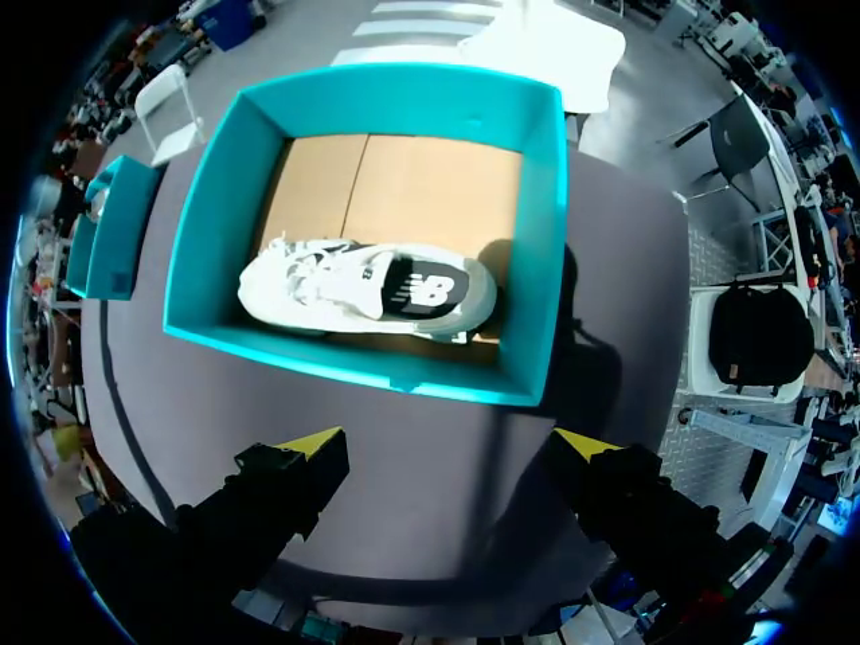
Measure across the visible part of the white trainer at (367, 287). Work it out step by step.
True span ~ 7.5 cm
Opposite edges: (365, 334), (370, 245)
Apparent span = sqrt((370 - 365)**2 + (334 - 245)**2) = 89 px
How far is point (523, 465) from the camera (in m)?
0.337
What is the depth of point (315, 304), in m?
0.225
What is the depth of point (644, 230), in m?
0.333
